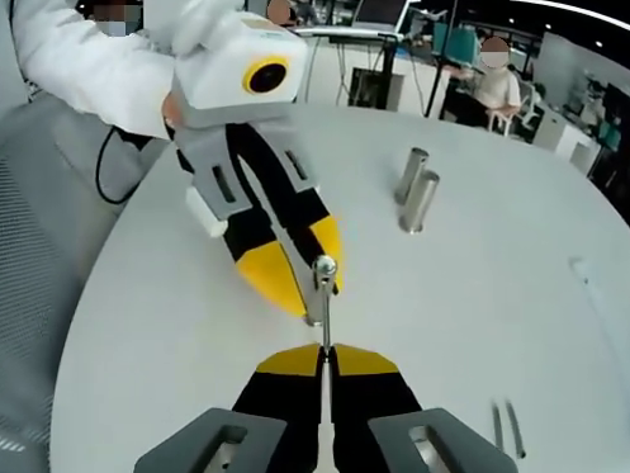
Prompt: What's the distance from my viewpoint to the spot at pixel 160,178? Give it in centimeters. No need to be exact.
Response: 29 cm.

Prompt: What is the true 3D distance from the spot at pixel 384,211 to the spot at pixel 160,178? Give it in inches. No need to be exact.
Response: 11 in.

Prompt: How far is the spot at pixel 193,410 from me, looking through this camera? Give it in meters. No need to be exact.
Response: 0.13 m.

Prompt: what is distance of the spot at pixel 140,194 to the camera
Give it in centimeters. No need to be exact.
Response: 27 cm.

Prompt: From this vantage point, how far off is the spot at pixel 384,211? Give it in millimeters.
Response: 283 mm.

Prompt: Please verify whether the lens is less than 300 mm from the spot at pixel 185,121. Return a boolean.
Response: True

